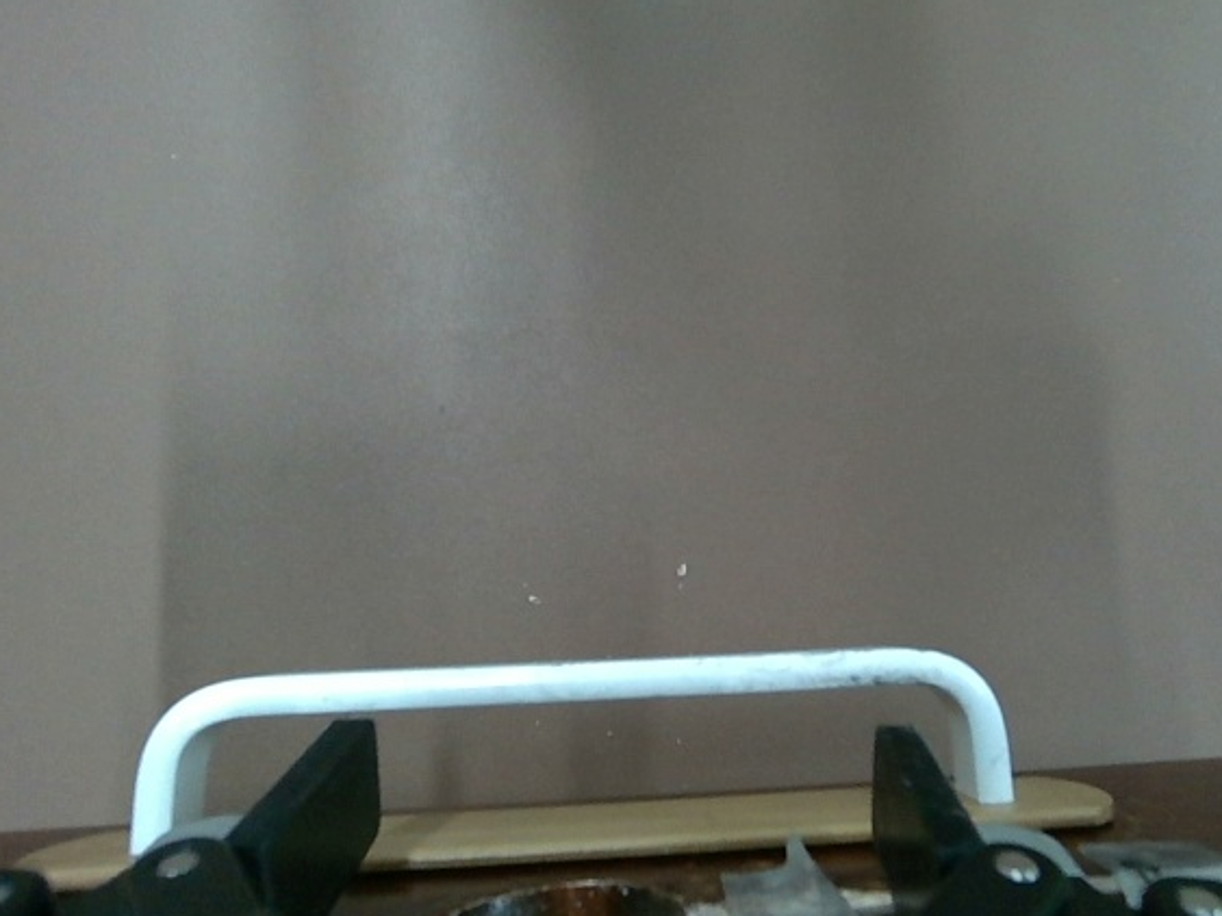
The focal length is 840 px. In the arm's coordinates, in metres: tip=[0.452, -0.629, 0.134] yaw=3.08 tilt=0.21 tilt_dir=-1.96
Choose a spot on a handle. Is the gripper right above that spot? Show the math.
Handle: pixel (567, 682)
Where the gripper would land: (626, 668)
Gap right in the image ≈ -0.012 m
Gap up in the image ≈ 0.016 m
Image right, in the arm's axes = (cos(yaw), sin(yaw)) = (cos(3.08), sin(3.08)) = (-0.998, 0.062)
Image up, in the arm's axes = (-sin(yaw), cos(yaw)) = (-0.062, -0.998)
Move = gap right × image right + gap up × image up = -0.012 × (-0.998, 0.062) + 0.016 × (-0.062, -0.998) = (0.011, -0.017) m
Target = tip + move = (0.452, -0.629) + (0.011, -0.017) = (0.463, -0.646) m
Length of the move = √(0.011² + (-0.017)²) = 0.02025 m
Lined up (within 0.02 m)? 0.02025 ≥ 0.02, so no
